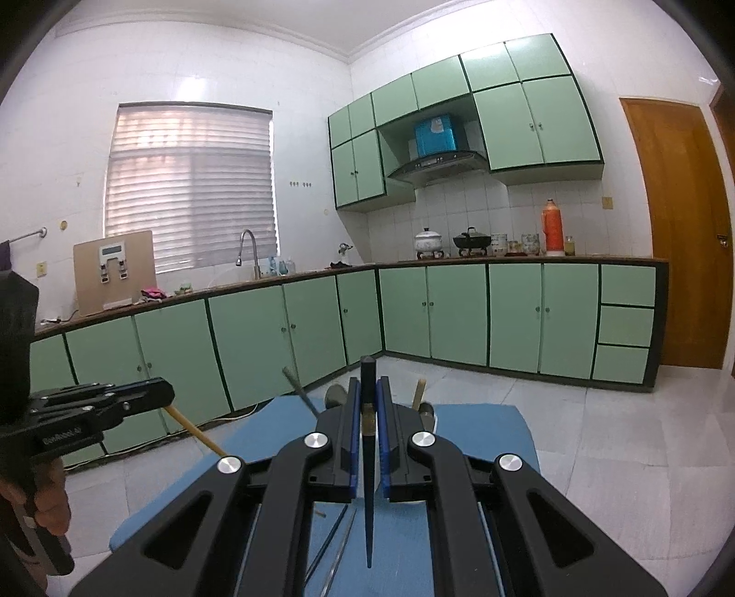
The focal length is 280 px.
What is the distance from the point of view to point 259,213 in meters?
2.117

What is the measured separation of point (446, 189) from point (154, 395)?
260.3cm

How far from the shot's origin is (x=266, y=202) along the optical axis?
2.155m

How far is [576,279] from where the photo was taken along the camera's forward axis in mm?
1285

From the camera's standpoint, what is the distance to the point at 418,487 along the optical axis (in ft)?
0.223

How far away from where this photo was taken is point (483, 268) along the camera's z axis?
1.701m

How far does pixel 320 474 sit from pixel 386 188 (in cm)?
244.3

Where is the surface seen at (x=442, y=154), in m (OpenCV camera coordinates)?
(0.543, -1.149, 1.767)

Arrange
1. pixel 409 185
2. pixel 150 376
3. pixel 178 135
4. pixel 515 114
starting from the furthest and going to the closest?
pixel 409 185, pixel 178 135, pixel 515 114, pixel 150 376

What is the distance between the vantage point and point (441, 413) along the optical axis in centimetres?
55.6

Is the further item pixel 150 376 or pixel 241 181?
pixel 241 181

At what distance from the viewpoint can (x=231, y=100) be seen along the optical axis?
5.732ft

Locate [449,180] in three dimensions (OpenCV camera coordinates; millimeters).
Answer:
(734, -1191, 2263)

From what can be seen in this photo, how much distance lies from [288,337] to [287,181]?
1461mm

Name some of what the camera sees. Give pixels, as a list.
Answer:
- dark chopstick (368, 464)

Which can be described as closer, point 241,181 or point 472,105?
point 472,105

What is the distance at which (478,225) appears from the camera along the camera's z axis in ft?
7.152

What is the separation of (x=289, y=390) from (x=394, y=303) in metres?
1.073
